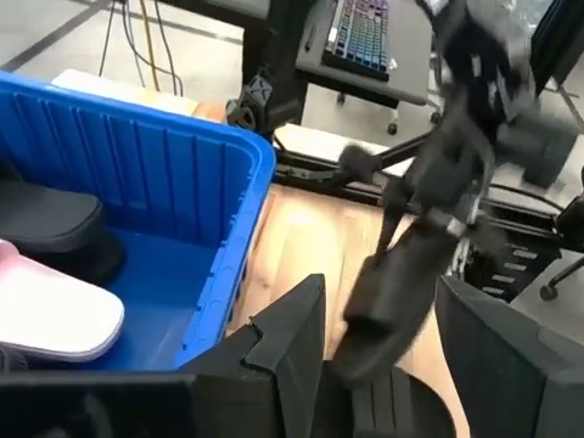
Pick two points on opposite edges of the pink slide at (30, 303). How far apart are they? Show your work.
True size ≈ 8.5 cm
Endpoints: (18, 350), (41, 265)
Size in the image = sqrt((41 - 18)^2 + (350 - 265)^2) = 88 px
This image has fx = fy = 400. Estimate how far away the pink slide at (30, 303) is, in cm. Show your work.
Distance = focal length * true size / size in the image = 400 * 8.5 / 88 = 38.6 cm
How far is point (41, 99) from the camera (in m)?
0.412
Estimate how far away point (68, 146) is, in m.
0.450
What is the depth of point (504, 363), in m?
0.069
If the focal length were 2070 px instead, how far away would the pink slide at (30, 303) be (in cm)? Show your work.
Distance = focal length * true size / size in the image = 2070 * 8.5 / 88 = 199.9 cm
